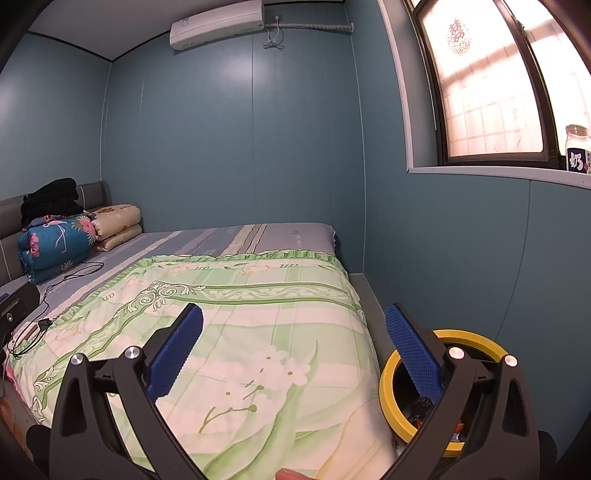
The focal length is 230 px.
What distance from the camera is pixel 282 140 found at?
1.652 meters

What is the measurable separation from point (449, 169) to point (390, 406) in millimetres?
671

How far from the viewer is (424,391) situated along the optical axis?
67 millimetres

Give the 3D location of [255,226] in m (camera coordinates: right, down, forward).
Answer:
(-0.308, -0.106, 1.750)

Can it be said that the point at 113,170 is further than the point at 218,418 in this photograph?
Yes

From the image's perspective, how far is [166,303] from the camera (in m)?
0.600

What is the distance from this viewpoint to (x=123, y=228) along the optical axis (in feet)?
5.059

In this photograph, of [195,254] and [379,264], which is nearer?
[195,254]

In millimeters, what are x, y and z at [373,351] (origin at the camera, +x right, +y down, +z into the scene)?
(177, 252, 450)

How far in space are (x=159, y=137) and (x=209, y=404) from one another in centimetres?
216.6

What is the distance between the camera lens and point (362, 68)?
1.298 meters

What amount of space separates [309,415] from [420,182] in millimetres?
872

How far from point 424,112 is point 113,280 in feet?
5.232

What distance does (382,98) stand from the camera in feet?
3.500

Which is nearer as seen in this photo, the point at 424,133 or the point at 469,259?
the point at 469,259

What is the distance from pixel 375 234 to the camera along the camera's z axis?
59.59 inches

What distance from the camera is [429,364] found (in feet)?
0.226

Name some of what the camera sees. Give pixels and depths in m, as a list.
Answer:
- yellow-rimmed bin (391,384): 0.269 m
